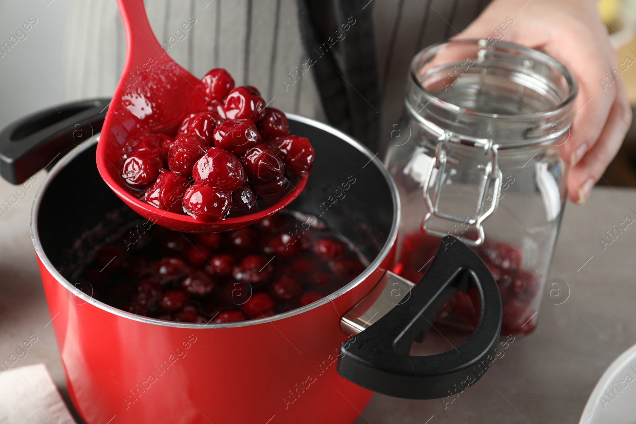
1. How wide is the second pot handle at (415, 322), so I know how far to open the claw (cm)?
7.4 cm
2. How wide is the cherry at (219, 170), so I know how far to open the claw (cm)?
1.9 cm
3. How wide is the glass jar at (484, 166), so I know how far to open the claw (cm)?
10.0 cm
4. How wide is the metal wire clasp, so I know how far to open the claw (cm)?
4.1 cm
